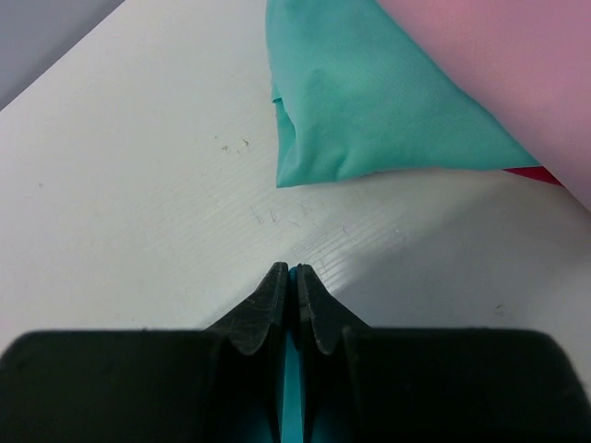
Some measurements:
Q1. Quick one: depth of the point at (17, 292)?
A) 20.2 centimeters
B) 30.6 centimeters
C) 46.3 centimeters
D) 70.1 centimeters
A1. B) 30.6 centimeters

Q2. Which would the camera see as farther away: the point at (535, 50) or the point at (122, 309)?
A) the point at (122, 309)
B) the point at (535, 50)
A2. A) the point at (122, 309)

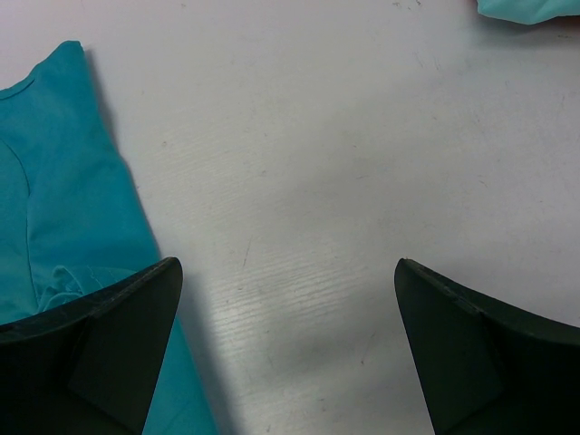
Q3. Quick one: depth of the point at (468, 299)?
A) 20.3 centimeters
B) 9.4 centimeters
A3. B) 9.4 centimeters

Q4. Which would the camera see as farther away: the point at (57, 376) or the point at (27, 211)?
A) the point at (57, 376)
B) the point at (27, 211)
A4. B) the point at (27, 211)

